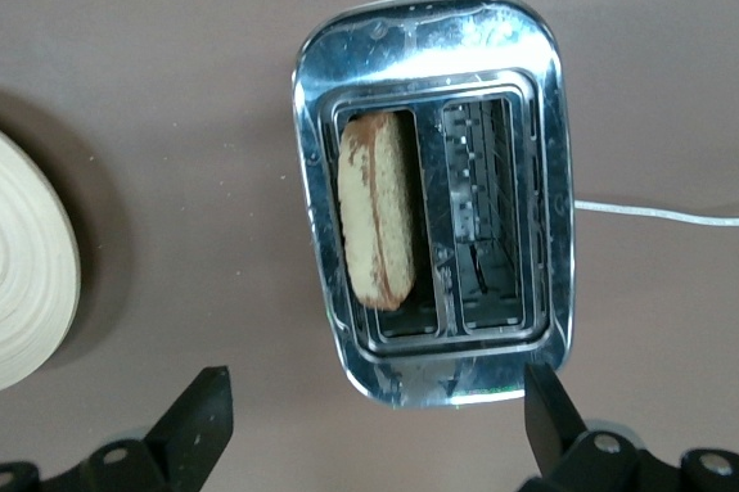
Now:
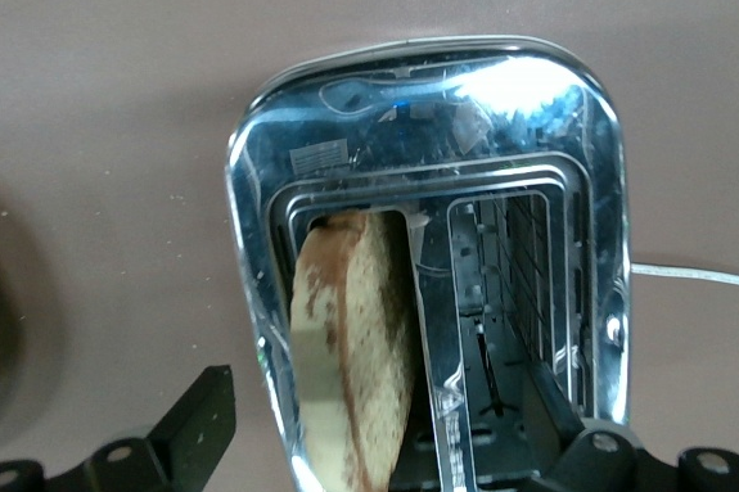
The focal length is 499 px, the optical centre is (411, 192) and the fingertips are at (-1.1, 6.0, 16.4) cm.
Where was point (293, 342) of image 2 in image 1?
[339, 185]
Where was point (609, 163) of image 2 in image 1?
[552, 76]
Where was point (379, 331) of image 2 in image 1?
[394, 199]
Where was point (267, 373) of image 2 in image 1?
[315, 234]
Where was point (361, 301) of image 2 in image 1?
[383, 167]
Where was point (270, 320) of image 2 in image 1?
[319, 188]
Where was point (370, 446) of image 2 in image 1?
[389, 262]
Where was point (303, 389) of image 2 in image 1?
[345, 211]
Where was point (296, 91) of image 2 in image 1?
[341, 26]
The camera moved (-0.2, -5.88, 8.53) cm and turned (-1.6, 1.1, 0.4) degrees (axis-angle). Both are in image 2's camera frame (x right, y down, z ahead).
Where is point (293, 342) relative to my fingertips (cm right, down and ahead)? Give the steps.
Same point in image 1: (339, 185)
Lens distortion: small
With the camera's turn undone = (339, 185) rotated by (1.6, -1.1, -0.4) degrees = (329, 172)
Disparity in y = 172 - 342 = -170 px
Pixels from centre = 172 - 192 = -20 px
Depth = (focal length × move down - pixels from centre × move ahead) / disparity = (499 × (-5.88) - (-20) × 8.53) / (-170) = (-2934.12 - (-170.6)) / (-170) = -2763.52 / (-170) = 16.3 cm
Right of the camera = (x - centre x) × depth / focal length = (293 - 411) × 16.3 / 499 = -3.9 cm
Down from the camera = (y - centre y) × depth / focal length = (342 - 192) × 16.3 / 499 = 4.9 cm
From the fingertips = (right, down, depth) - fingertips = (-3.9, 4.9, 16.3) - (-1.1, 6.0, 16.4) = (-2.8, -1.1, -0.1) cm
Between the fingers? maybe
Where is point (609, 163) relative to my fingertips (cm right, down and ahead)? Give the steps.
Same point in image 1: (552, 76)
Lens distortion: small
With the camera's turn undone = (552, 76) rotated by (1.6, -1.1, -0.4) degrees = (542, 61)
Disparity in y = 61 - 163 = -102 px
Pixels from centre = 61 - 192 = -131 px
Depth = (focal length × move down - pixels from centre × move ahead) / disparity = (499 × (-5.88) - (-131) × 8.53) / (-102) = (-2934.12 - (-1117.43)) / (-102) = -1816.69 / (-102) = 17.8 cm
Right of the camera = (x - centre x) × depth / focal length = (609 - 411) × 17.8 / 499 = 7.1 cm
Down from the camera = (y - centre y) × depth / focal length = (163 - 192) × 17.8 / 499 = -1.0 cm
From the fingertips = (right, down, depth) - fingertips = (7.1, -1.0, 17.8) - (-1.1, 6.0, 16.4) = (8.2, -7.0, 1.4) cm
Between the fingers? no
